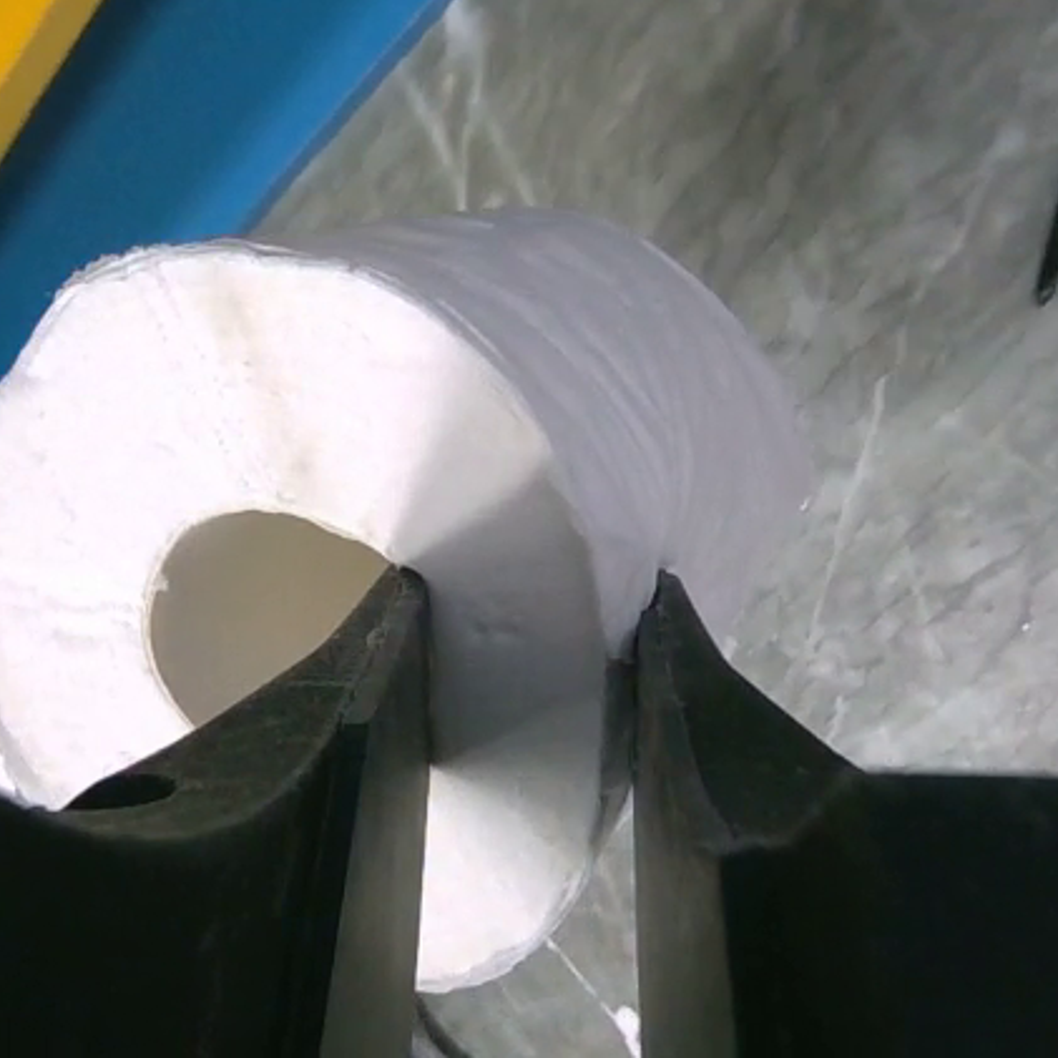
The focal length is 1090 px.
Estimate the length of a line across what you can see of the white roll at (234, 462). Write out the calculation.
Physical span ~ 8.7 cm
Endpoints: (26, 344), (605, 673)
Span in pixels = sqrt((605 - 26)**2 + (673 - 344)**2) = 666 px
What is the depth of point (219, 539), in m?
0.15
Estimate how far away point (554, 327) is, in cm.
14.3
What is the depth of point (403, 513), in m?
0.13
